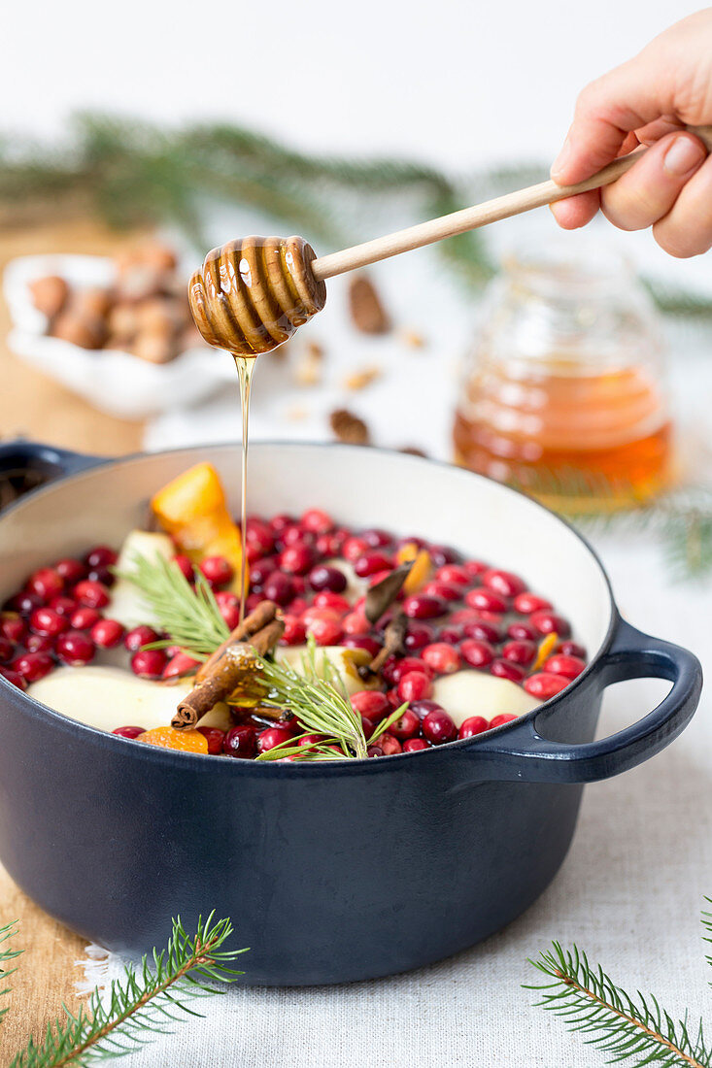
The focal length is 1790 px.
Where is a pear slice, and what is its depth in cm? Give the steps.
Pixel: (480, 695)
Edges: (433, 691), (539, 702)
Apparent span = sqrt((539 - 433)**2 + (702 - 691)**2) = 107 px
True span ~ 4.0 cm
Depth = focal length * true span / apparent span = 1790 * 4.0 / 107 = 66.9 cm
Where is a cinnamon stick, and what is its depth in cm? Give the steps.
Pixel: (230, 663)
Edges: (176, 727), (277, 609)
Apparent span = sqrt((277 - 176)**2 + (727 - 609)**2) = 155 px
True span ~ 5.6 cm
Depth = focal length * true span / apparent span = 1790 * 5.6 / 155 = 64.7 cm
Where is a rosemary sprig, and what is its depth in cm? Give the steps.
Pixel: (180, 606)
Edges: (135, 555), (216, 649)
Apparent span = sqrt((216 - 135)**2 + (649 - 555)**2) = 124 px
True span ~ 5.0 cm
Depth = focal length * true span / apparent span = 1790 * 5.0 / 124 = 72.2 cm
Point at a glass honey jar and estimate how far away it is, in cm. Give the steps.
Pixel: (566, 383)
Edges: (554, 242), (580, 511)
Apparent span = sqrt((580 - 554)**2 + (511 - 242)**2) = 270 px
True span ~ 14.3 cm
Depth = focal length * true span / apparent span = 1790 * 14.3 / 270 = 94.8 cm
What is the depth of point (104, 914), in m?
0.611
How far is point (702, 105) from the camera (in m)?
0.644
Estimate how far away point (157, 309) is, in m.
1.049
